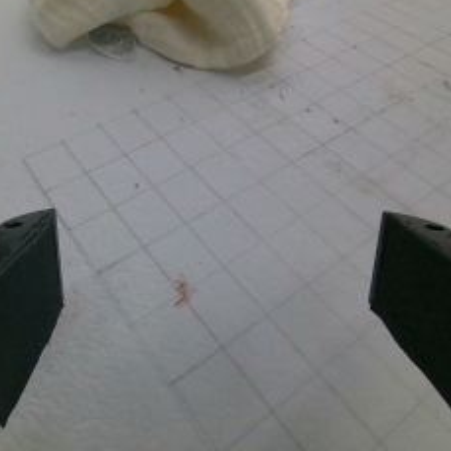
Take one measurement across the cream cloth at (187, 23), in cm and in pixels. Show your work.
Physical span ~ 13.9 cm
Opposite edges: (34, 23), (284, 23)
Apparent span = 284 - 34 = 250 px
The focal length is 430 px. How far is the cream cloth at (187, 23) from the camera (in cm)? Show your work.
Depth = focal length * physical span / apparent span = 430 * 13.9 / 250 = 23.9 cm
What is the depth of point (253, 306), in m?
0.148
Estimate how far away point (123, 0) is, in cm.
23.2
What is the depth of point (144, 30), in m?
0.240
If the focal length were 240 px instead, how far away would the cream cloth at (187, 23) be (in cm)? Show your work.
Depth = focal length * physical span / apparent span = 240 * 13.9 / 250 = 13.3 cm
